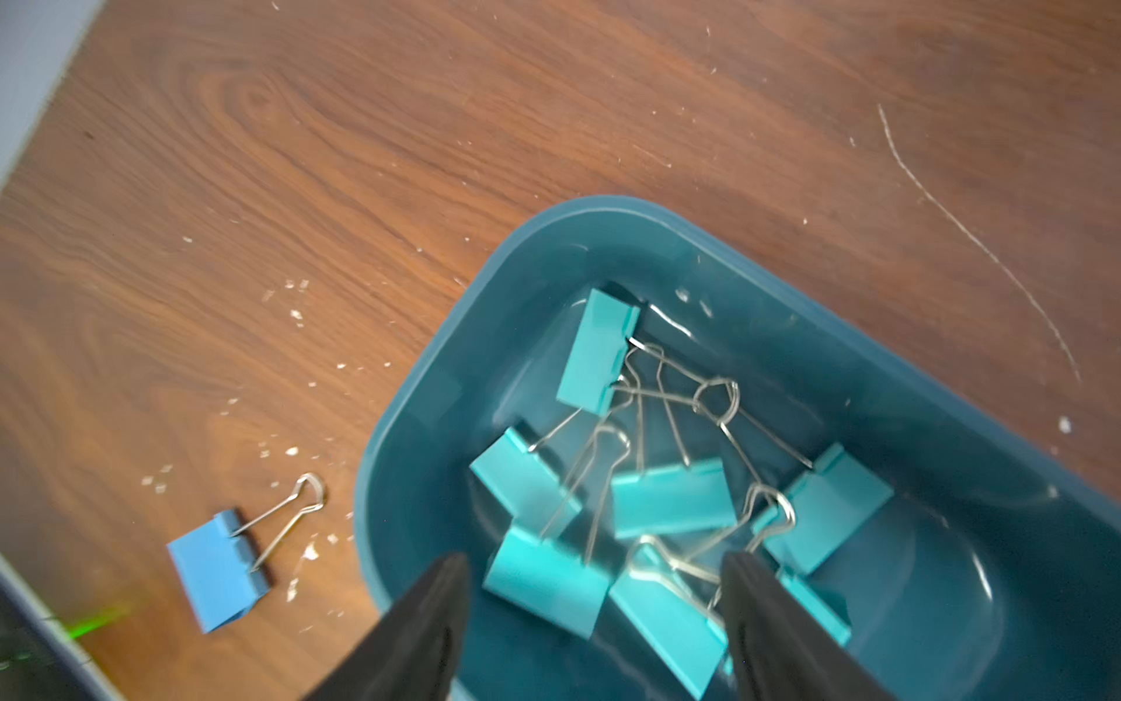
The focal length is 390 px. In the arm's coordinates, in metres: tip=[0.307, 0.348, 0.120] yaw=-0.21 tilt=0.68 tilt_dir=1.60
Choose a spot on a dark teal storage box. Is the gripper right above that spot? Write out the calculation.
Dark teal storage box: pixel (975, 580)
Spot straight below the gripper: (616, 514)
Gap right in the picture ≈ 0.141 m
Gap up in the picture ≈ -0.021 m
Picture right, in the arm's axes = (cos(yaw), sin(yaw)) = (cos(-0.21), sin(-0.21)) = (0.978, -0.208)
Picture up, in the arm's axes = (-sin(yaw), cos(yaw)) = (0.208, 0.978)
Move = gap right × picture right + gap up × picture up = 0.141 × (0.978, -0.208) + (-0.021) × (0.208, 0.978) = (0.134, -0.050) m
New position = tip + move = (0.307, 0.348) + (0.134, -0.050) = (0.441, 0.298) m
Length of the move = √(0.134² + (-0.050)²) = 0.143 m
Lined up (within 0.02 m)? 0.143 ≥ 0.02, so no
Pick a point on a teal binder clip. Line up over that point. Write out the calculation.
Teal binder clip: pixel (609, 319)
Spot straight below the gripper: (616, 514)
Gap right in the picture ≈ -0.002 m
Gap up in the picture ≈ 0.081 m
Picture right, in the arm's axes = (cos(yaw), sin(yaw)) = (cos(-0.21), sin(-0.21)) = (0.978, -0.208)
Picture up, in the arm's axes = (-sin(yaw), cos(yaw)) = (0.208, 0.978)
Move = gap right × picture right + gap up × picture up = -0.002 × (0.978, -0.208) + 0.081 × (0.208, 0.978) = (0.015, 0.080) m
New position = tip + move = (0.307, 0.348) + (0.015, 0.080) = (0.322, 0.428) m
Length of the move = √(0.015² + 0.080²) = 0.081 m
Lined up before the move (within 0.02 m)? 0.081 ≥ 0.02, so no
